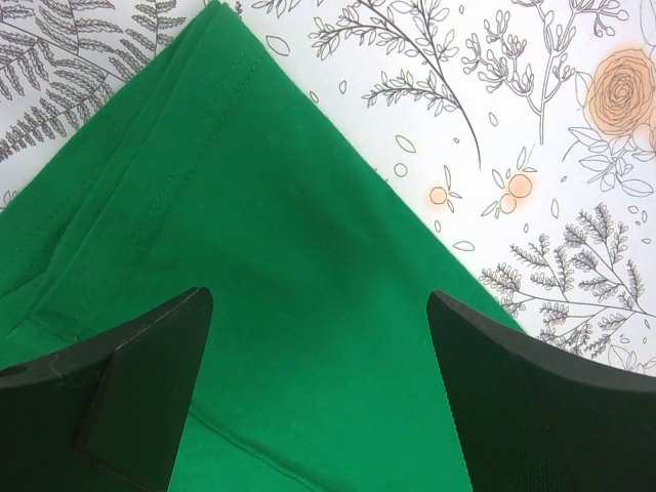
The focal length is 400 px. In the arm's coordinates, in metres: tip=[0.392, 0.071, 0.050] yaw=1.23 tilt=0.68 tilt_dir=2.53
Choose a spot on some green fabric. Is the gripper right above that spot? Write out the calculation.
Green fabric: at (210, 178)
Where the gripper would land: (302, 274)
Offset right in the picture ≈ -0.037 m
Offset up in the picture ≈ 0.042 m
Picture right, in the arm's axes = (cos(yaw), sin(yaw)) = (cos(1.23), sin(1.23)) = (0.334, 0.942)
Picture up, in the arm's axes = (-sin(yaw), cos(yaw)) = (-0.942, 0.334)
Move = offset right × picture right + offset up × picture up = -0.037 × (0.334, 0.942) + 0.042 × (-0.942, 0.334) = (-0.052, -0.021) m
New position = tip + move = (0.392, 0.071) + (-0.052, -0.021) = (0.340, 0.050) m
Length of the move = √((-0.052)² + (-0.021)²) = 0.056 m
Lined up (within 0.02 m)? 0.056 ≥ 0.02, so no
